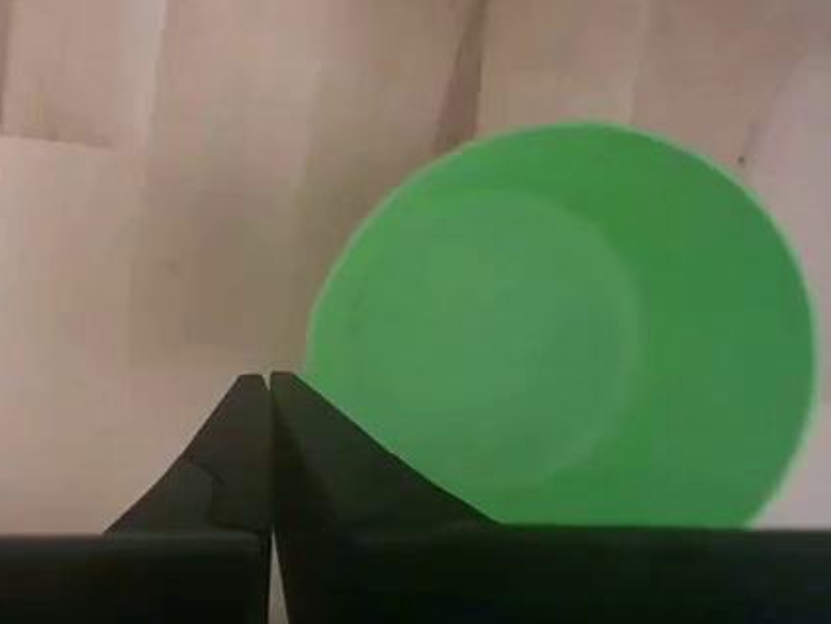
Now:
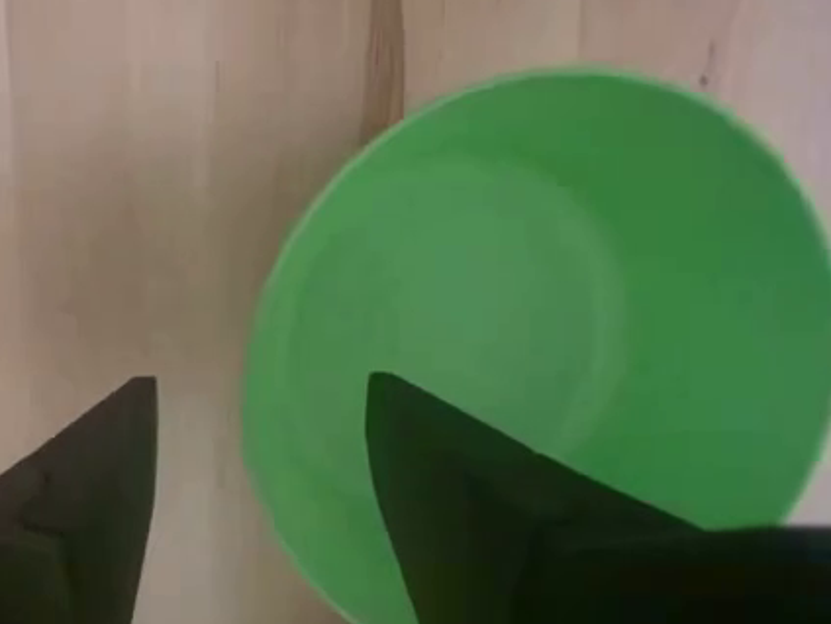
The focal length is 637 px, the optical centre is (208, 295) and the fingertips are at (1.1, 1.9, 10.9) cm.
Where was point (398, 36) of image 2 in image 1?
[475, 84]
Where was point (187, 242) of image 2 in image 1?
[275, 227]
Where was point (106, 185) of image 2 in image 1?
[218, 172]
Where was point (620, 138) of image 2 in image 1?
[647, 189]
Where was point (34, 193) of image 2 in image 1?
[160, 171]
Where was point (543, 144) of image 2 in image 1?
[584, 186]
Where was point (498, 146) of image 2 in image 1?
[545, 183]
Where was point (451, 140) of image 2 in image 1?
[506, 172]
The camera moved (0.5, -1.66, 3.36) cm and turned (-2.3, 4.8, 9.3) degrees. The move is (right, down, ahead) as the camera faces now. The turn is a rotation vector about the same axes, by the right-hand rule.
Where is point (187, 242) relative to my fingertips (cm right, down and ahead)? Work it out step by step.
In image 1: (275, 227)
Lens distortion: small
With the camera's turn undone = (275, 227) rotated by (2.3, -4.8, -9.3) degrees = (208, 196)
Parallax in y = 196 - 242 = -46 px
Pixels from centre = 196 - 295 = -99 px
Depth = (focal length * move down - pixels from centre * move ahead) / parallax = (637 * (-1.66) - (-99) * 3.36) / (-46) = (-1057.42 - (-332.64)) / (-46) = -724.78 / (-46) = 15.8 cm
Right of the camera = (x - centre x) * depth / focal length = (187 - 208) * 15.8 / 637 = -0.5 cm
Down from the camera = (y - centre y) * depth / focal length = (242 - 295) * 15.8 / 637 = -1.3 cm
From the fingertips = (right, down, depth) - fingertips = (-0.5, -1.3, 15.8) - (1.1, 1.9, 10.9) = (-1.6, -3.2, 4.9) cm
Between the fingers? no
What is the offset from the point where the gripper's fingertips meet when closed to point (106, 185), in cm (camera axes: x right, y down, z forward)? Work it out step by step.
In image 1: (218, 172)
Lens distortion: small
With the camera's turn undone = (218, 172) rotated by (2.3, -4.8, -9.3) degrees = (142, 149)
Parallax in x = 142 - 106 = 36 px
Pixels from centre = 142 - 208 = -66 px
Depth = (focal length * move right - pixels from centre * move ahead) / parallax = (637 * 0.5 - (-66) * 3.36) / 36 = (318.5 - (-221.76)) / 36 = 540.26 / 36 = 15.0 cm
Right of the camera = (x - centre x) * depth / focal length = (106 - 208) * 15.0 / 637 = -2.4 cm
Down from the camera = (y - centre y) * depth / focal length = (185 - 295) * 15.0 / 637 = -2.6 cm
From the fingertips = (right, down, depth) - fingertips = (-2.4, -2.6, 15.0) - (1.1, 1.9, 10.9) = (-3.5, -4.5, 4.1) cm
Between the fingers? no
